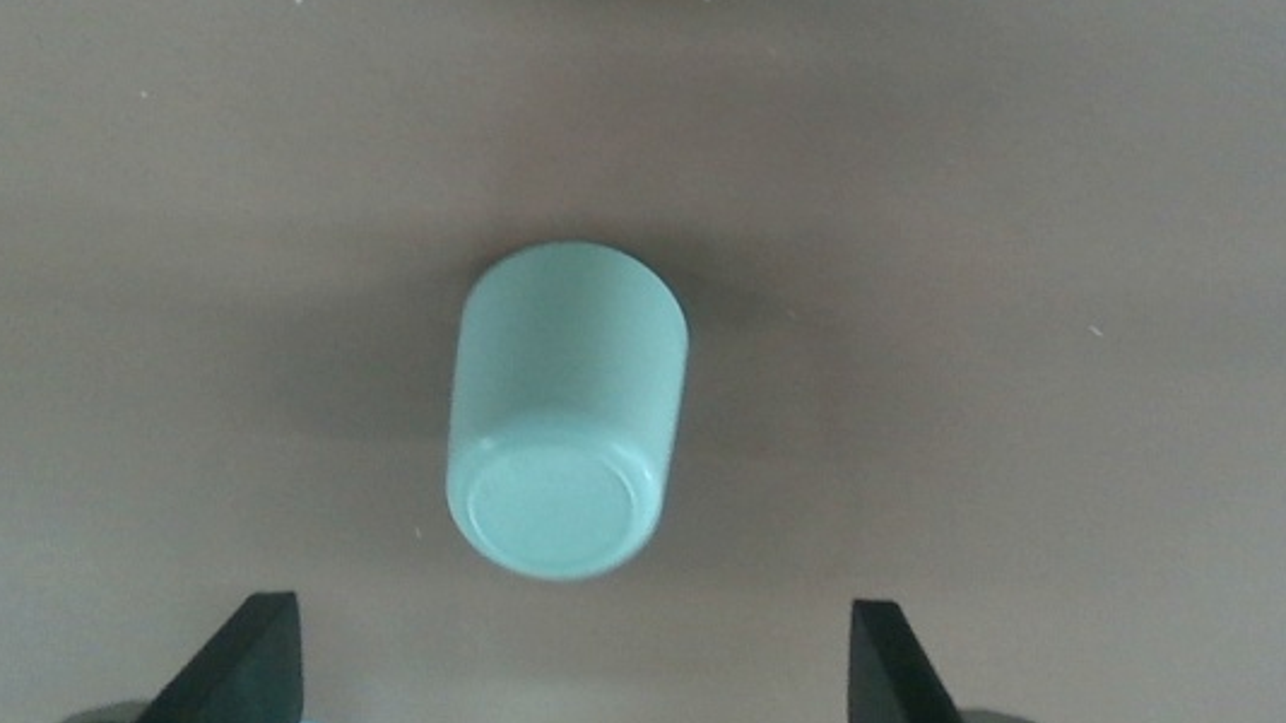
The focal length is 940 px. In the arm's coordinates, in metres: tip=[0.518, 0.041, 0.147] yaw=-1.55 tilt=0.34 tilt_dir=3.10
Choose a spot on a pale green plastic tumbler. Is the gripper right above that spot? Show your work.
Pale green plastic tumbler: at (574, 336)
Where the gripper would land: (614, 289)
Error right in the picture ~ -0.011 m
Error up in the picture ~ -0.004 m
Picture right, in the arm's axes = (cos(yaw), sin(yaw)) = (cos(-1.55), sin(-1.55)) = (0.021, -1.000)
Picture up, in the arm's axes = (-sin(yaw), cos(yaw)) = (1.000, 0.021)
Move = error right * picture right + error up * picture up = -0.011 * (0.021, -1.000) + (-0.004) * (1.000, 0.021) = (-0.004, 0.011) m
Target = tip + move = (0.518, 0.041) + (-0.004, 0.011) = (0.514, 0.052) m
Distance to move = sqrt((-0.004)**2 + 0.011**2) = 0.012 m
Lined up (within 0.02 m)? 0.012 < 0.02, so yes
